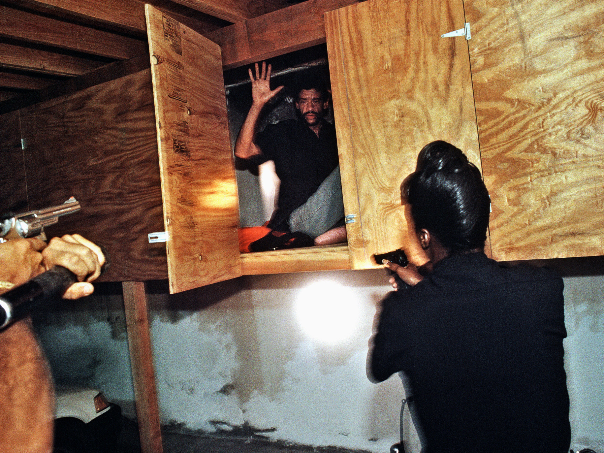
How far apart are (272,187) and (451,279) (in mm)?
2058

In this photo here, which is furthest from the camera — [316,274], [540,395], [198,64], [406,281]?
[316,274]

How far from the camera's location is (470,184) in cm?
156

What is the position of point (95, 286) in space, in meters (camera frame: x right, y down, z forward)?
(-2.30, 0.66, 4.25)

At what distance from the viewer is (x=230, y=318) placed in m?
3.62

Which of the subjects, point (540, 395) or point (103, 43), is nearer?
point (540, 395)

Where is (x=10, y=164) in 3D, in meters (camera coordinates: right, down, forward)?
(-2.28, -0.48, 2.99)

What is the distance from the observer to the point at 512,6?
1797 millimetres

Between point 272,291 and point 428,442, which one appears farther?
point 272,291

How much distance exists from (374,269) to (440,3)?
5.75 feet

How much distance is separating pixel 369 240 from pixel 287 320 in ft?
5.06

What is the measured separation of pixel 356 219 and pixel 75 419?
2728 millimetres

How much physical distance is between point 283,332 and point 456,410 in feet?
7.26

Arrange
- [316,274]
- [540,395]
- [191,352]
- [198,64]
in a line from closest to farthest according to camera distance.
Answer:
[540,395] < [198,64] < [316,274] < [191,352]

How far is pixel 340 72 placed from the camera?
2.12 metres

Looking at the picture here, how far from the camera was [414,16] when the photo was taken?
1.94m

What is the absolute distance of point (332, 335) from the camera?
10.5 feet

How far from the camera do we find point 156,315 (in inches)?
160

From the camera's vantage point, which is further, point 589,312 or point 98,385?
point 98,385

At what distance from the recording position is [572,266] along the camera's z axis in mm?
2550

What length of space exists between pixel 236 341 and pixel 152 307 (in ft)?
3.69

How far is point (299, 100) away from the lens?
3012 millimetres

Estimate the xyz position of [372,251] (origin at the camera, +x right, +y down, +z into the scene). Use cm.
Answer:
(39, 14, 210)
